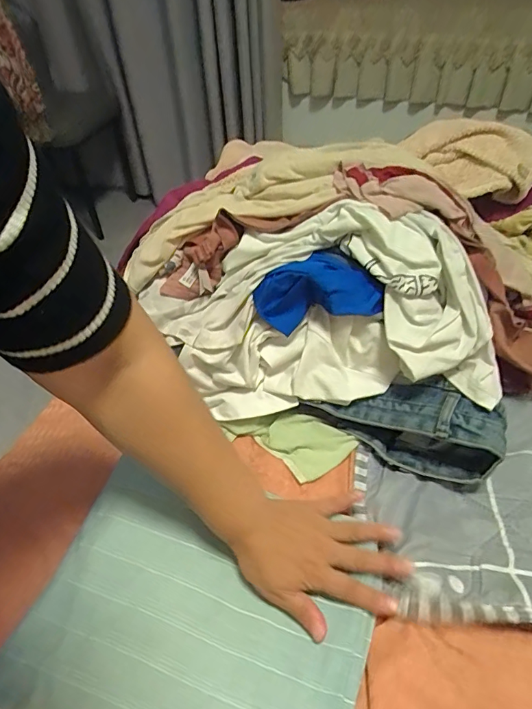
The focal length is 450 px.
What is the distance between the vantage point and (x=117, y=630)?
39.6 cm

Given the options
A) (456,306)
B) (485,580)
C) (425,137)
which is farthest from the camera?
(425,137)

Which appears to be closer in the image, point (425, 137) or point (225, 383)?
point (225, 383)

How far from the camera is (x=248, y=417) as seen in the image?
55.4cm

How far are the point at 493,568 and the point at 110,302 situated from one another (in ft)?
1.419

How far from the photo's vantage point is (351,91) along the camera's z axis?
1.709 metres

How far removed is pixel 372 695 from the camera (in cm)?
37.6

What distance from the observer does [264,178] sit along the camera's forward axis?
585mm

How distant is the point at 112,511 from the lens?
0.464m

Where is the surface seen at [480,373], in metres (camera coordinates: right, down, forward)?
(0.233, 0.020, 0.487)

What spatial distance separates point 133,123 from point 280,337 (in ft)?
6.312

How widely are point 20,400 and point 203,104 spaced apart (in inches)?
52.23

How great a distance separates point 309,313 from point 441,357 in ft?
0.525

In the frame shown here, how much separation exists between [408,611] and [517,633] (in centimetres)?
9.7

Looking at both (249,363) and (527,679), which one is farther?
(249,363)

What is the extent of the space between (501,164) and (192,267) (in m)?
0.467

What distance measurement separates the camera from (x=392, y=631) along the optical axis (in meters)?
0.404

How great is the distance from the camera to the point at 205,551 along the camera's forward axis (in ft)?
1.452

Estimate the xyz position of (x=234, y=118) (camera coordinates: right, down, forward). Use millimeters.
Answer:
(-122, -925, 1762)

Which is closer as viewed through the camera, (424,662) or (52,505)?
(424,662)

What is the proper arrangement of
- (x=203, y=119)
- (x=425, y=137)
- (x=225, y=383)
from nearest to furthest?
(x=225, y=383), (x=425, y=137), (x=203, y=119)

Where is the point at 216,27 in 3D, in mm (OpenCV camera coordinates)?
(-179, -1194, 1640)

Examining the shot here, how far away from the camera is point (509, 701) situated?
369 millimetres
